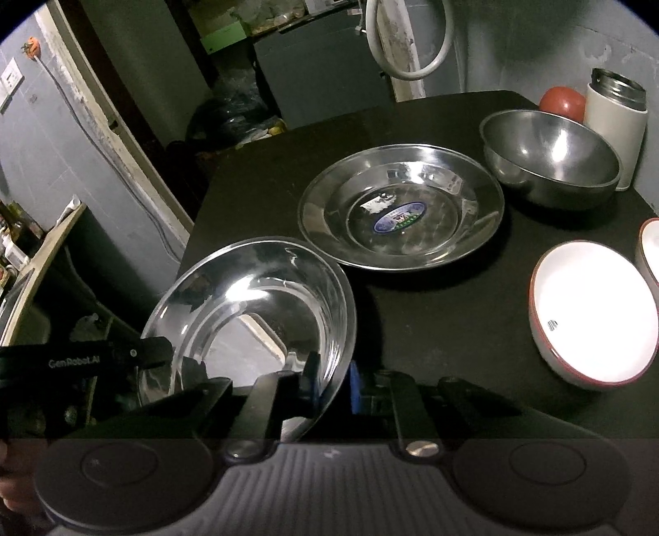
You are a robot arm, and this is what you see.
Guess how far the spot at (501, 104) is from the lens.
32.3 cm
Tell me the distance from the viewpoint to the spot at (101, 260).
85.5 cm
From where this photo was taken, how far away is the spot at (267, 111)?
135.4 cm
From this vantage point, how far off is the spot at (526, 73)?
30.0 cm
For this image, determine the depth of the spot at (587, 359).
10.5 cm
